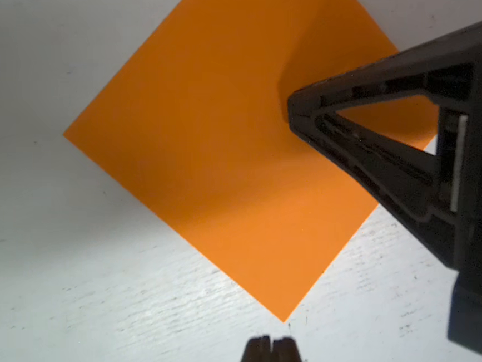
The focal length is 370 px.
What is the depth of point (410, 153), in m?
0.133
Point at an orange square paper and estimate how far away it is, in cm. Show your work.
Pixel: (210, 126)
Endpoints: (173, 228), (365, 10)
Apparent size = √((365 - 173)² + (228 - 10)²) = 290 px
Actual size ≈ 11.9 cm
Depth = focal length × actual size / apparent size = 370 × 11.9 / 290 = 15.2 cm
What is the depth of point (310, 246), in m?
0.169
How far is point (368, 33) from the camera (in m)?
0.164
